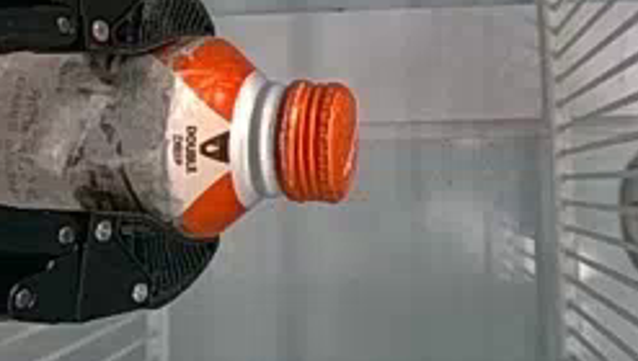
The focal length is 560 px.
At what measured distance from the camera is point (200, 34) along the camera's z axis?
167 mm

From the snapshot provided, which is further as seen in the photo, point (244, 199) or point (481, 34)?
point (481, 34)

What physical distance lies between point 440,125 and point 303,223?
123 mm

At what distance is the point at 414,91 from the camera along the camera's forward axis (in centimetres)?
39.7

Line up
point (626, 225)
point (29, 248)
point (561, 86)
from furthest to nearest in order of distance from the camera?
1. point (561, 86)
2. point (626, 225)
3. point (29, 248)

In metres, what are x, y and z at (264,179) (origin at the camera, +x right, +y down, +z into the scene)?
(-0.013, -0.001, 0.145)

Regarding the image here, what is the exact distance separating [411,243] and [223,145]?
28.2 centimetres

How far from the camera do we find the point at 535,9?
0.379 metres

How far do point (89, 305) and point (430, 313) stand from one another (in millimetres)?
305

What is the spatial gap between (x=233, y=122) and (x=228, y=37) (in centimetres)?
29.8

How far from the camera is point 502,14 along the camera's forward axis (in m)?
0.383

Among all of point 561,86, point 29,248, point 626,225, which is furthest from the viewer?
point 561,86

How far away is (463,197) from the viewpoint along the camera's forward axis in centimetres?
39.9

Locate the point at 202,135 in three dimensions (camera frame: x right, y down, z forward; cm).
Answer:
(-2.8, -1.1, 14.2)

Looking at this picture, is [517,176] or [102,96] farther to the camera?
[517,176]

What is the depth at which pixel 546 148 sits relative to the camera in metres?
0.384

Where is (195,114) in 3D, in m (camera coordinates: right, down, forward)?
(-0.030, -0.016, 0.142)

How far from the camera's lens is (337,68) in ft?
1.336

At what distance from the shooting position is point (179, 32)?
0.160 meters

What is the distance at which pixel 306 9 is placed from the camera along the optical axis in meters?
0.427

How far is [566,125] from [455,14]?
0.370 feet

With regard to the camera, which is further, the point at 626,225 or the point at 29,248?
the point at 626,225

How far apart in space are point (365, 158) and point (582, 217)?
157 mm
